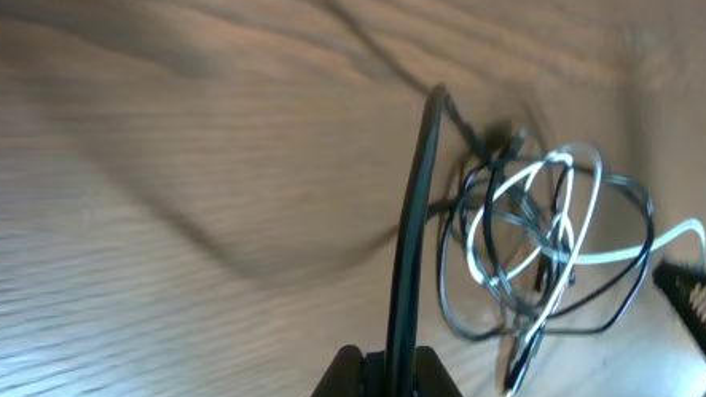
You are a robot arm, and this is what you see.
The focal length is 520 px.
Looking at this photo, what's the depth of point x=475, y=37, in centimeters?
28.5 cm.
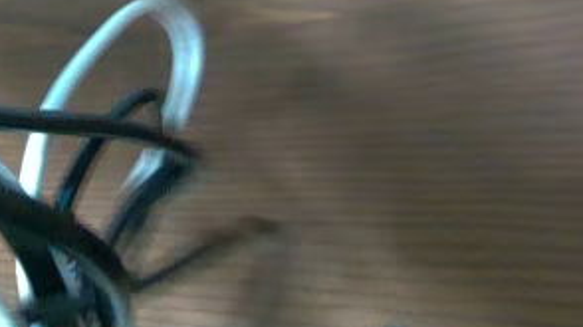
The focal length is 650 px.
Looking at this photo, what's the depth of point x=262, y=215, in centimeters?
22.3 cm.
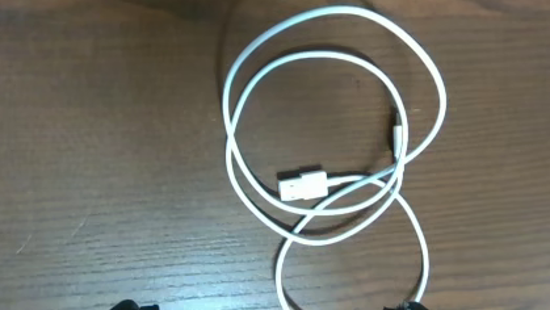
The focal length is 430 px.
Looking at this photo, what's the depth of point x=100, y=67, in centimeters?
20.6 cm.
